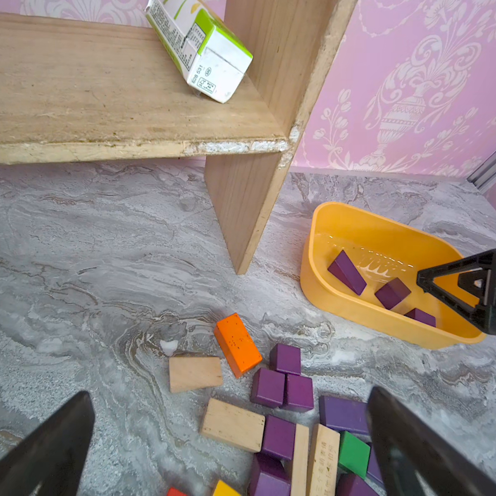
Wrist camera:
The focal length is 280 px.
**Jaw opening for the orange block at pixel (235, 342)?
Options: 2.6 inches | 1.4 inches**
1.4 inches

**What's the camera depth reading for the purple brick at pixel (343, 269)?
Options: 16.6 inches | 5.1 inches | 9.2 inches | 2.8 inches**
16.6 inches

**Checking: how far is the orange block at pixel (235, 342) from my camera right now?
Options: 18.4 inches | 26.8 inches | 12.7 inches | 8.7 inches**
12.7 inches

